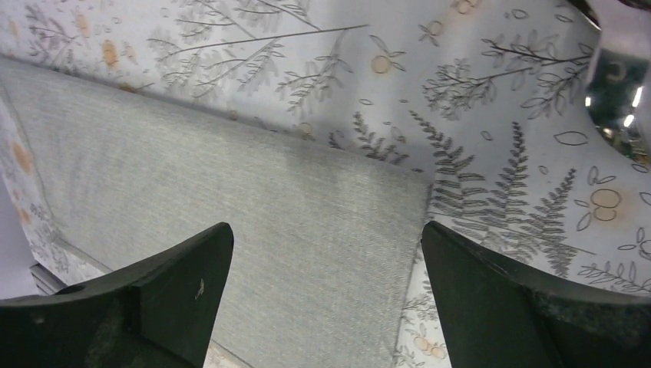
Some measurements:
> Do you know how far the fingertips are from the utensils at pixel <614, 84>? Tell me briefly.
Straight-line range from the fingertips to the utensils at pixel <614, 84>: 4.7 inches.
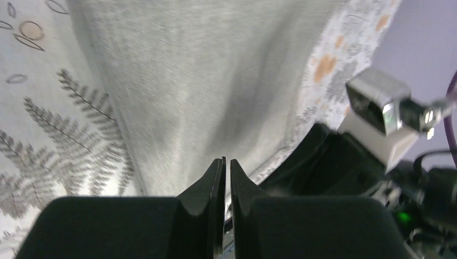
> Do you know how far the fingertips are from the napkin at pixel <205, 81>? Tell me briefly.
Straight-line range from the fingertips to the napkin at pixel <205, 81>: 2.6 inches.
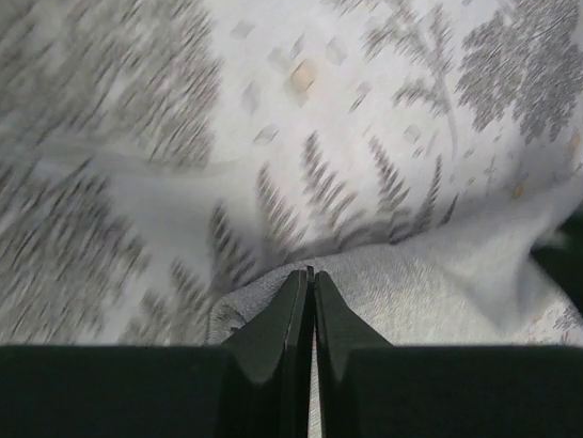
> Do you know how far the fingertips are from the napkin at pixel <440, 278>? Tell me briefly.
Straight-line range from the fingertips to the napkin at pixel <440, 278>: 3.1 inches.
